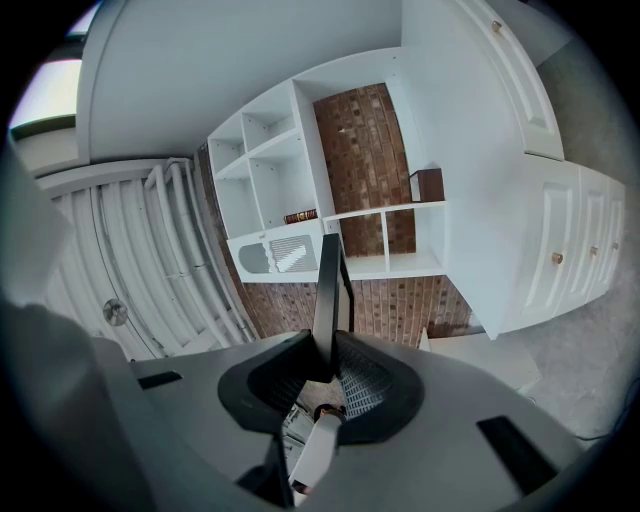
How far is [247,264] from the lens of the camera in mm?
889

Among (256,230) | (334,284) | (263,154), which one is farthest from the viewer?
(256,230)

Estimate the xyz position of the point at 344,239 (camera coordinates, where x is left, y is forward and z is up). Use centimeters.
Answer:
(-14.4, 94.6, 11.0)

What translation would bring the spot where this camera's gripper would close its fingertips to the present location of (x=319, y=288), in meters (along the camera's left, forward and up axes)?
(-0.005, 0.009, 0.028)

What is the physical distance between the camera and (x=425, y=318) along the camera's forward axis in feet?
3.066

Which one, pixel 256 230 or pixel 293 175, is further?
pixel 256 230

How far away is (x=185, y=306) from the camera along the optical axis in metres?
1.230

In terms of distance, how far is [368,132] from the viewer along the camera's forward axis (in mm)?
680

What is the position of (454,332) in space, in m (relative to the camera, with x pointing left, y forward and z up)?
(-1.043, 0.884, -0.596)

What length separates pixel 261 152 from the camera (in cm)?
63.2

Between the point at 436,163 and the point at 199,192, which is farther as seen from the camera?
the point at 199,192

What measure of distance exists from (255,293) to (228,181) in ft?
3.480

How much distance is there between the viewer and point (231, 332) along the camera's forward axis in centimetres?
137.9

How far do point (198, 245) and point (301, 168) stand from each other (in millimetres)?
1164

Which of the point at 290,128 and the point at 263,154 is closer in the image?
the point at 263,154

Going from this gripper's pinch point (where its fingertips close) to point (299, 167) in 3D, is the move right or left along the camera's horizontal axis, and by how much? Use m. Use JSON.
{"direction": "left", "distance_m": 0.126}

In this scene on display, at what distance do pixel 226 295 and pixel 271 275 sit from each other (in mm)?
962

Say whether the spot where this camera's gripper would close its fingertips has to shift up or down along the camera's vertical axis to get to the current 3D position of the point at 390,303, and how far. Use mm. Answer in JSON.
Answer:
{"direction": "down", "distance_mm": 279}

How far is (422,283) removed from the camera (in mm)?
870

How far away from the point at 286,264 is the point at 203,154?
1.518 meters

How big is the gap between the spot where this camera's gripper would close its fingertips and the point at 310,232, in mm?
571

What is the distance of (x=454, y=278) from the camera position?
1.470ft

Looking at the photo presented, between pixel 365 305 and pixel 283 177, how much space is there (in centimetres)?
104.1

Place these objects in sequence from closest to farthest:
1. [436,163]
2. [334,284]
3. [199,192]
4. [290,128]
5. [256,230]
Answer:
[334,284], [436,163], [290,128], [256,230], [199,192]

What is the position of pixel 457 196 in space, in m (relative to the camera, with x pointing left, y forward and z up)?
(-0.429, 0.363, 0.191)

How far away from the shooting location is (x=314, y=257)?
0.699 m

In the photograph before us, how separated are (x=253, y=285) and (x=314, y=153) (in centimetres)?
127.6
